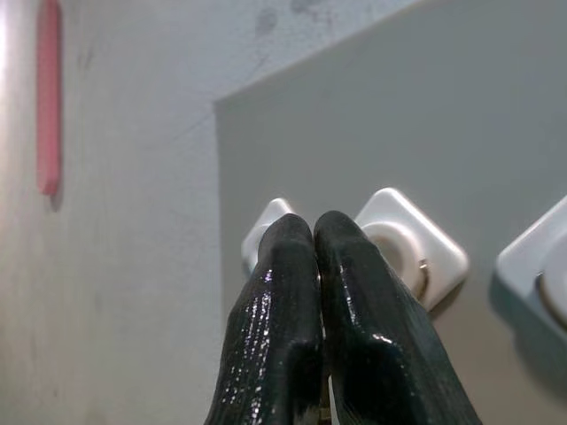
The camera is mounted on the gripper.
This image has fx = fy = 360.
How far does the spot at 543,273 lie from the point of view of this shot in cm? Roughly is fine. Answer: about 10 centimeters
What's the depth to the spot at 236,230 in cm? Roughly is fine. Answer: about 22 centimeters
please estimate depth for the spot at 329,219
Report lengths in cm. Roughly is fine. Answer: about 10 centimeters
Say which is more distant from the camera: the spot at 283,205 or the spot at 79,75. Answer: the spot at 79,75
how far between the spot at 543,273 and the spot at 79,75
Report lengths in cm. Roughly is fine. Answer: about 56 centimeters
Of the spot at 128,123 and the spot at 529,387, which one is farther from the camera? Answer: the spot at 128,123
